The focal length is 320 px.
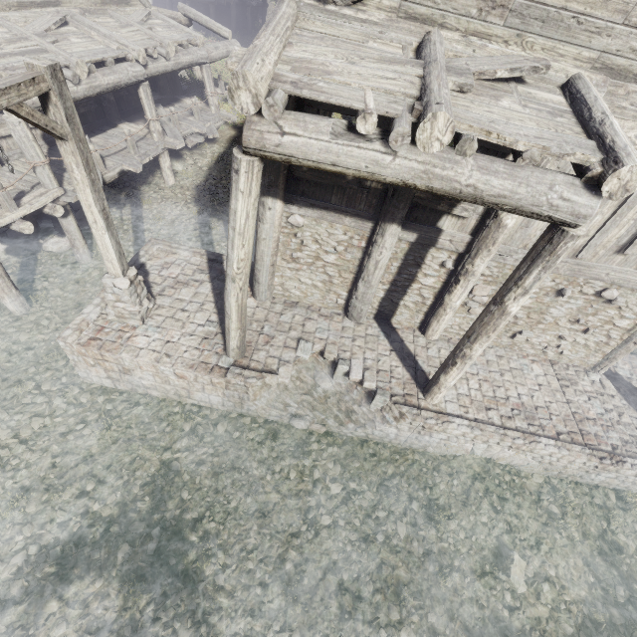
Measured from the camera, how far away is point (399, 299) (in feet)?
27.2

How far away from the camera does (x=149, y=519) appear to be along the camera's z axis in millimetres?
6234

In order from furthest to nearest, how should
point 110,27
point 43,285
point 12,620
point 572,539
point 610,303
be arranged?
1. point 110,27
2. point 43,285
3. point 610,303
4. point 572,539
5. point 12,620

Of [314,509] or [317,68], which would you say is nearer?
[317,68]

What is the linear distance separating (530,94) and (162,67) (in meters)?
12.2

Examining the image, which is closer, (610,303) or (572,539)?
(572,539)

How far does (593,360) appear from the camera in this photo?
29.0 feet

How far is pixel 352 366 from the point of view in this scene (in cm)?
765

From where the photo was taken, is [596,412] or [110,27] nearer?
[596,412]

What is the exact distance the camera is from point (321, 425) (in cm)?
771

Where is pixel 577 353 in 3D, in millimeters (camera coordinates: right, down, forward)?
(7129, 972, 8758)

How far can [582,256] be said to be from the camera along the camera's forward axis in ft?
22.0

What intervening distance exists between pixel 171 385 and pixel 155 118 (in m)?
9.81

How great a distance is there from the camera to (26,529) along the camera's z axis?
587 centimetres

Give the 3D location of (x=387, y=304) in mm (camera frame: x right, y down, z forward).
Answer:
(1841, -384, 8477)

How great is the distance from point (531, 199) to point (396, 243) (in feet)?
10.8

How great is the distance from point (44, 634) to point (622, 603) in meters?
10.4

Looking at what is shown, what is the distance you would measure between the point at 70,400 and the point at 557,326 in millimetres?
12236

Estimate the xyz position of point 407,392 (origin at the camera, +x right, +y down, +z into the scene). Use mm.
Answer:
(2090, 1740, 7473)

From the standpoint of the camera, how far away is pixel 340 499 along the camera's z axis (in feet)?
22.5

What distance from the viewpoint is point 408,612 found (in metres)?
5.78

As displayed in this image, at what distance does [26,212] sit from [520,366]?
535 inches

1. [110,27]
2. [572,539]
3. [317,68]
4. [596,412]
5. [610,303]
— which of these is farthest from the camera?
[110,27]
